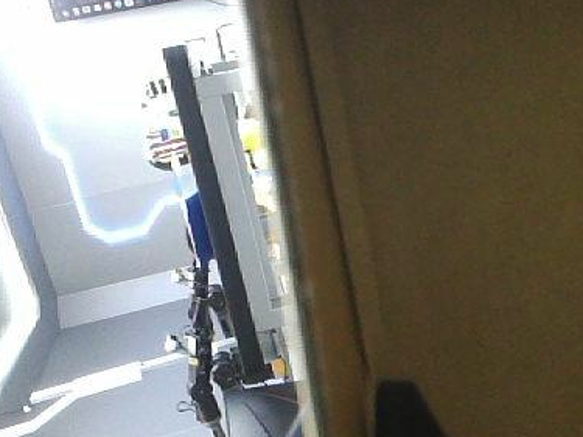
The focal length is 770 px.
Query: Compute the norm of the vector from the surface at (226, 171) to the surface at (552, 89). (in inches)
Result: 25.0 inches
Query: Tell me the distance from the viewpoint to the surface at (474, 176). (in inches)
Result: 5.0 inches
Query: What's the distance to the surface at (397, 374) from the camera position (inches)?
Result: 5.2 inches
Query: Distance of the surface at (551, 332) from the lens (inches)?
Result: 5.2 inches
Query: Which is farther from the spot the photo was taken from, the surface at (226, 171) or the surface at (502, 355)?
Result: the surface at (226, 171)
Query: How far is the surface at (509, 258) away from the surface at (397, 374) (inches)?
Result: 1.1 inches
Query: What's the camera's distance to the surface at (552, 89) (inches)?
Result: 4.9 inches
